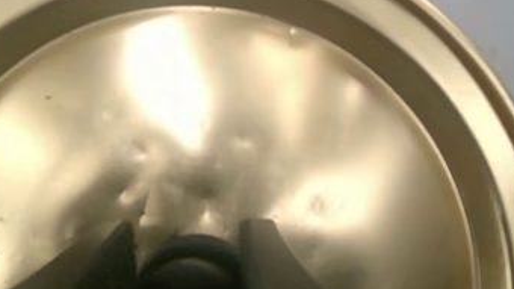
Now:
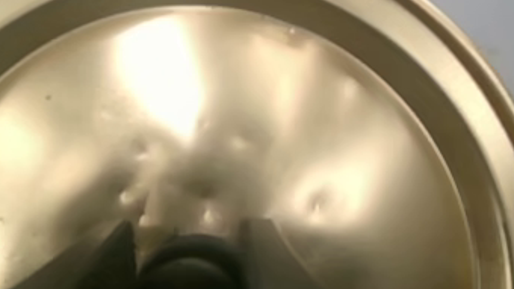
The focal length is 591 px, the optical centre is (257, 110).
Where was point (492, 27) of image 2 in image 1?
out of view
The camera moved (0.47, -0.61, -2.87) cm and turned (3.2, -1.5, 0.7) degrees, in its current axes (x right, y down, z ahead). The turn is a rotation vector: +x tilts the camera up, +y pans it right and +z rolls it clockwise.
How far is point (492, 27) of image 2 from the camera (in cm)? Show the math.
Same point in image 1: out of view, so can't triangulate
Estimated depth ≈ 48.6 cm
